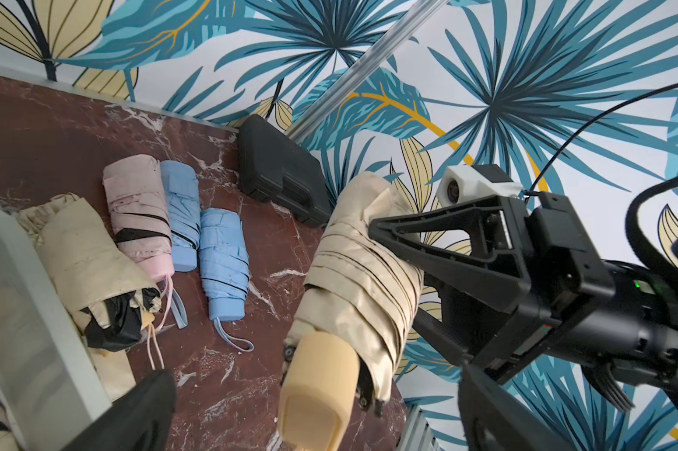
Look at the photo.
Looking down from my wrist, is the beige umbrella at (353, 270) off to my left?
Nope.
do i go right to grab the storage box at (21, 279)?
Nope.
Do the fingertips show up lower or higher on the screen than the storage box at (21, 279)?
The fingertips are lower in the picture.
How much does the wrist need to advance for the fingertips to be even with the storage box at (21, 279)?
Looks like 3.0 inches.
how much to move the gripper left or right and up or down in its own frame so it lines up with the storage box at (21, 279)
It's 6.8 inches left and 0.9 inches down.
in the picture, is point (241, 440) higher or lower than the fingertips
Point (241, 440) is lower in the picture.
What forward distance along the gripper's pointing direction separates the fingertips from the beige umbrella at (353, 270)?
2.7 inches along the approach axis.
